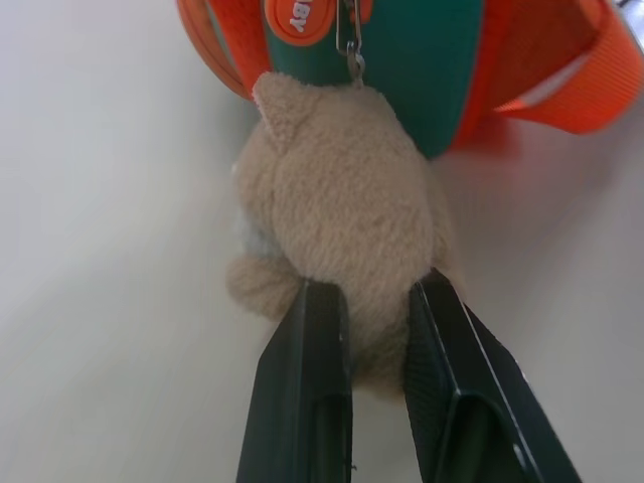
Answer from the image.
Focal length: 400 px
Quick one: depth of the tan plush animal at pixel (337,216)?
Approximately 0.082 m

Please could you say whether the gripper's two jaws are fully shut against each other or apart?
They are apart.

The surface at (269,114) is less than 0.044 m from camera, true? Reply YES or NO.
NO

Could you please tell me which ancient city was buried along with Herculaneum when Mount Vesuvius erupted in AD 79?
The Roman city of Pompeii was buried in that eruption.

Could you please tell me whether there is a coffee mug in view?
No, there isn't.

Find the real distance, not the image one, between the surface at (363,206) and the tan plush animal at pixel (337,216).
Approximately 0.006 m

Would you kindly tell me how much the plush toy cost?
The photo can't tell me that.

